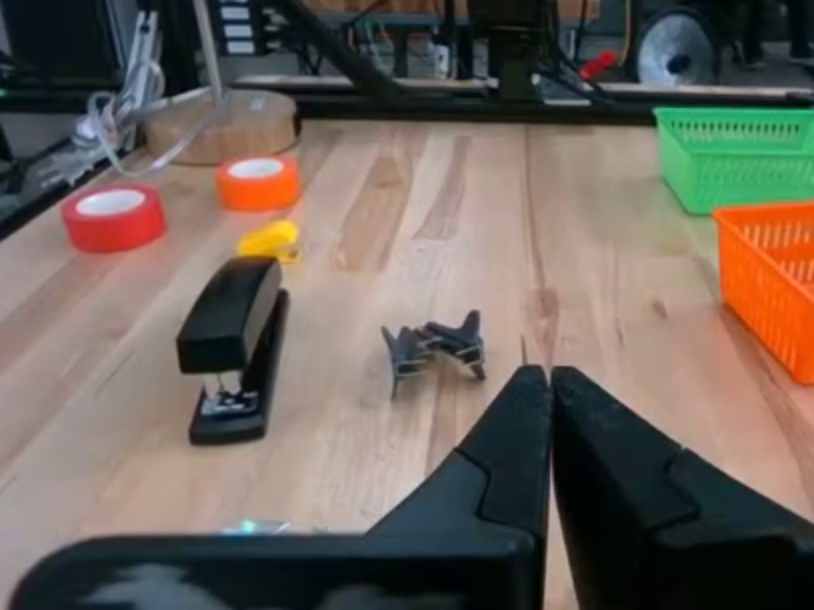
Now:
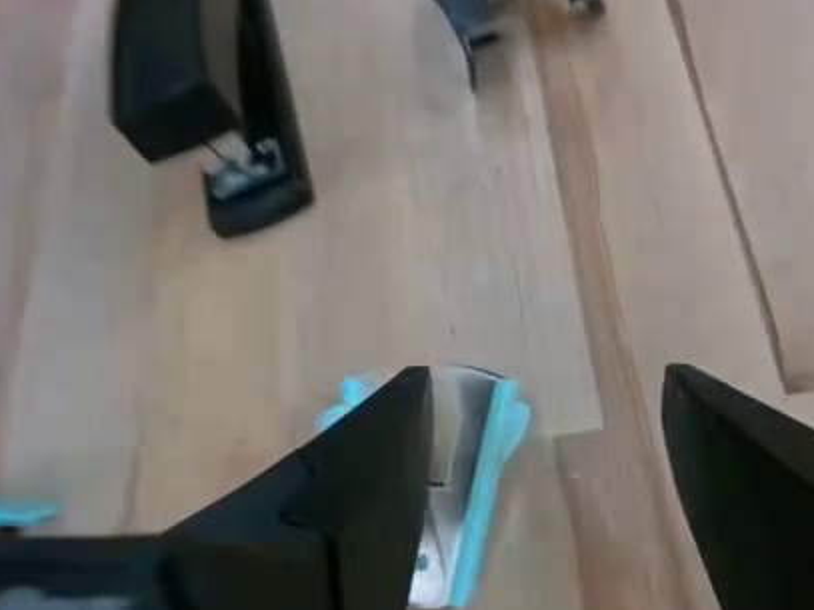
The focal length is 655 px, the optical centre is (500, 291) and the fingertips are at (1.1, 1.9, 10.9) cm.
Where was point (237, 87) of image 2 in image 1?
[253, 350]
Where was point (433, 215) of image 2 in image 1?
[340, 458]
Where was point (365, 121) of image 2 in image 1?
[316, 400]
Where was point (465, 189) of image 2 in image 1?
[366, 449]
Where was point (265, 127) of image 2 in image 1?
[254, 384]
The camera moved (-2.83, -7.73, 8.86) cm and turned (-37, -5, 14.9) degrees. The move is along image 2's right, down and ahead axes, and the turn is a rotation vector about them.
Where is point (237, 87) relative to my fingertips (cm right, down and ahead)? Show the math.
Match in image 1: (253, 350)
Lens distortion: small
Corrected for the turn = (253, 350) rotated by (37, 5, -14.9) degrees = (255, -37)
Shift in y = -37 − 87 = -124 px
Pixels from centre = -37 − 291 = -328 px
Depth = (focal length × move down − pixels from centre × move ahead) / shift = (655 × (-7.73) − (-328) × 8.86) / (-124) = (-5063.15 − (-2906.08)) / (-124) = -2157.07 / (-124) = 17.4 cm
Right of the camera = (x − centre x) × depth / focal length = (237 − 500) × 17.4 / 655 = -7.0 cm
Down from the camera = (y − centre y) × depth / focal length = (87 − 291) × 17.4 / 655 = -5.4 cm
From the fingertips = (right, down, depth) − fingertips = (-7.0, -5.4, 17.4) − (1.1, 1.9, 10.9) = (-8.1, -7.3, 6.5) cm
Between the fingers? no
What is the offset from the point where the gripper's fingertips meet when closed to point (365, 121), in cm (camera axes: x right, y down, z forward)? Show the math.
Match in image 1: (316, 400)
Lens distortion: small
Corrected for the turn = (316, 400) rotated by (37, 5, -14.9) degrees = (342, 0)
Shift in y = 0 − 121 = -121 px
Pixels from centre = 0 − 291 = -291 px
Depth = (focal length × move down − pixels from centre × move ahead) / shift = (655 × (-7.73) − (-291) × 8.86) / (-121) = (-5063.15 − (-2578.26)) / (-121) = -2484.89 / (-121) = 20.5 cm
Right of the camera = (x − centre x) × depth / focal length = (365 − 500) × 20.5 / 655 = -4.2 cm
Down from the camera = (y − centre y) × depth / focal length = (121 − 291) × 20.5 / 655 = -5.3 cm
From the fingertips = (right, down, depth) − fingertips = (-4.2, -5.3, 20.5) − (1.1, 1.9, 10.9) = (-5.3, -7.2, 9.6) cm
Between the fingers? no
